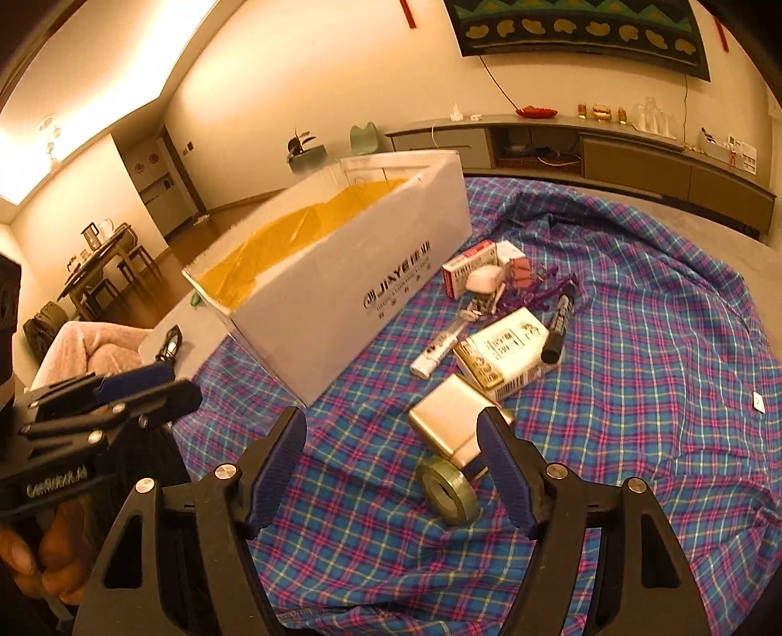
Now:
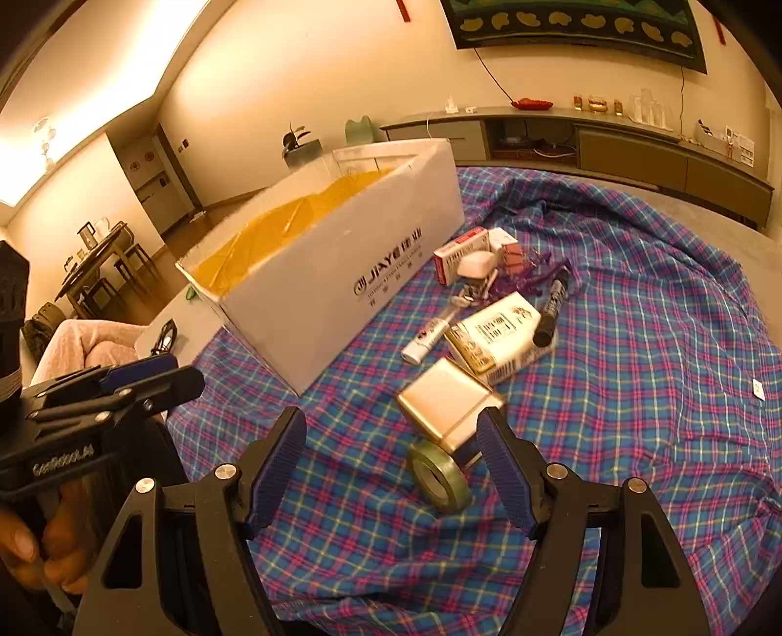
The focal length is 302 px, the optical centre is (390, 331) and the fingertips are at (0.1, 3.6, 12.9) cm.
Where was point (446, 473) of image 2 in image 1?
[455, 487]
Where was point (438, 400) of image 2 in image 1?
[448, 416]
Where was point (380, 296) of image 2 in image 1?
[388, 308]
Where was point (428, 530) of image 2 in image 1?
[437, 541]
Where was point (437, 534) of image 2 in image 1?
[445, 546]
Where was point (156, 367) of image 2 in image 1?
[153, 378]
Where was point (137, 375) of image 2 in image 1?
[133, 387]
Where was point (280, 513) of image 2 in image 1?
[289, 524]
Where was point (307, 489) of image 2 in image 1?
[316, 501]
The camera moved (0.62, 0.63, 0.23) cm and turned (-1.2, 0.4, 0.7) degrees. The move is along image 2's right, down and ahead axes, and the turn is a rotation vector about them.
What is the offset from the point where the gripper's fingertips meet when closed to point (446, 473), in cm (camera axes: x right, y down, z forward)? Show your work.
Same point in image 1: (455, 487)
Lens distortion: too large to triangulate
Estimated depth ~ 13.8 cm
Right of the camera ~ 2.8 cm
Down from the camera ~ 7.1 cm
Offset = (right, down, depth) - fingertips = (2.8, 7.1, 13.8) - (0.1, 3.6, 12.9) = (2.7, 3.5, 0.9) cm
Would closing now pinch that exact spot? no
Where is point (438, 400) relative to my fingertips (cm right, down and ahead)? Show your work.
Same point in image 1: (448, 416)
Lens distortion: small
Corrected for the turn = (448, 416) rotated by (1.2, -0.4, -0.7) degrees = (446, 408)
Disparity in x = 446 - 438 = 8 px, too small to triangulate
Estimated depth ~ 16.8 cm
Right of the camera ~ 2.7 cm
Down from the camera ~ 4.0 cm
Offset = (right, down, depth) - fingertips = (2.7, 4.0, 16.8) - (0.1, 3.6, 12.9) = (2.6, 0.4, 3.9) cm
Would closing now pinch that exact spot? no
